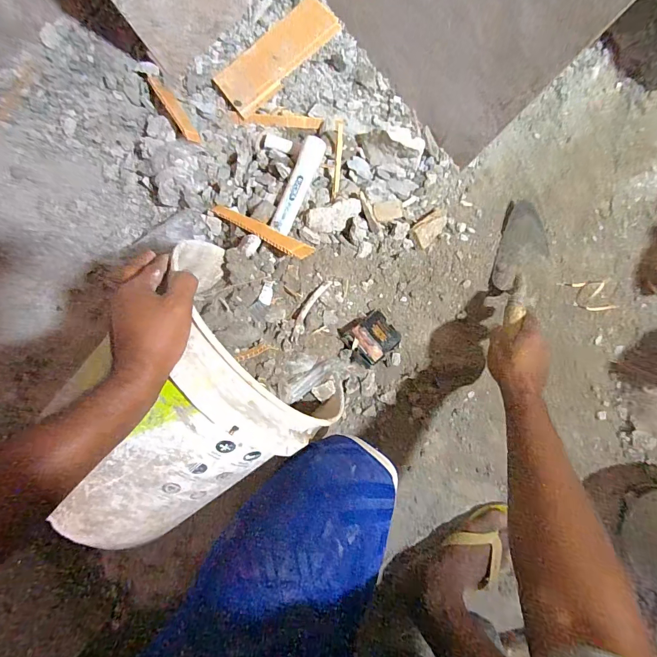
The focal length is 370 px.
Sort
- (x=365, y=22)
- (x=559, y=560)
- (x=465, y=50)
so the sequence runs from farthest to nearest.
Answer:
(x=365, y=22), (x=465, y=50), (x=559, y=560)

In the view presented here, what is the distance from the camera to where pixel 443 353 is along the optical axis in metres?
0.64

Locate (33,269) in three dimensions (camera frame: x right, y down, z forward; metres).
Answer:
(-0.566, -0.115, 0.709)

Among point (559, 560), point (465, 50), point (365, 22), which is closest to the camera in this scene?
point (559, 560)

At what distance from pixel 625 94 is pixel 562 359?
1.499ft

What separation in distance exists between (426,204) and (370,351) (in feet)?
0.92

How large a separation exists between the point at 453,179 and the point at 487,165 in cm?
6.8

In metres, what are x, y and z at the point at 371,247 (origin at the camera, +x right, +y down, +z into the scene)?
(0.070, -0.134, 0.611)

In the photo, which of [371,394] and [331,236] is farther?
[371,394]

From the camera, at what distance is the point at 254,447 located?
0.42 metres

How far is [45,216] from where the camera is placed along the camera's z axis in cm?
69.7

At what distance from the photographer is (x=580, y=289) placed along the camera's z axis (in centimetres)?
63.8

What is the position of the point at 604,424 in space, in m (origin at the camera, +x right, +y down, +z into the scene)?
(0.470, 0.162, 0.645)

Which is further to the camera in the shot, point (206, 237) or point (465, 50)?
point (206, 237)

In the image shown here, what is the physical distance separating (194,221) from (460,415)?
0.57 metres

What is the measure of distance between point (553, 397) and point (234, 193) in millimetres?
646

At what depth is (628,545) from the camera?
0.64m

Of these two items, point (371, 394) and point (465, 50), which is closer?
point (465, 50)

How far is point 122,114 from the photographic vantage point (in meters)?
0.68

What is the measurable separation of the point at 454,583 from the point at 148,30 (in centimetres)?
101.2

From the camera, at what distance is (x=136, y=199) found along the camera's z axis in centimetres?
68.3

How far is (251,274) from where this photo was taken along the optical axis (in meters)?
0.57

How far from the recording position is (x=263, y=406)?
387 millimetres
